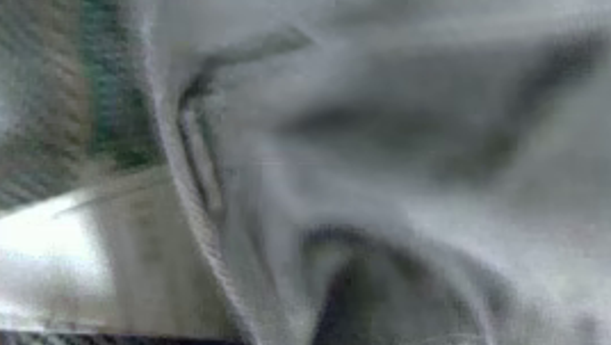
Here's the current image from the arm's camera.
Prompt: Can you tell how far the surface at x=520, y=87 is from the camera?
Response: Maybe 0.136 meters.

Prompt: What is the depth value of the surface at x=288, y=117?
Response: Maybe 0.141 meters.

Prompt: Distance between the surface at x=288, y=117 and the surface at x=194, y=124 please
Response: 0.017 meters or so.

